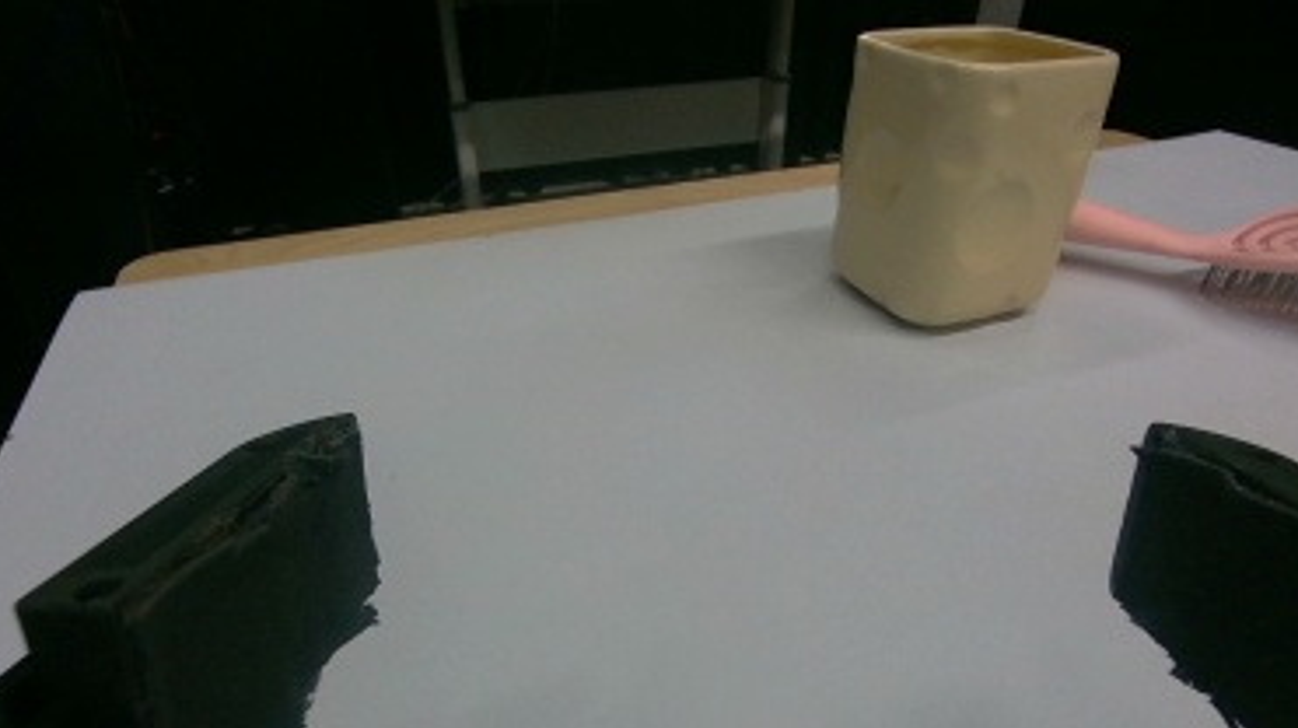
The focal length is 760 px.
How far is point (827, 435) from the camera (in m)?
0.276
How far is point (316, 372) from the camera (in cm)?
30.7
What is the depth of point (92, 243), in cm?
119.8
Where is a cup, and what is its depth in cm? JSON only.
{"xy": [977, 103], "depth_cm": 27.7}
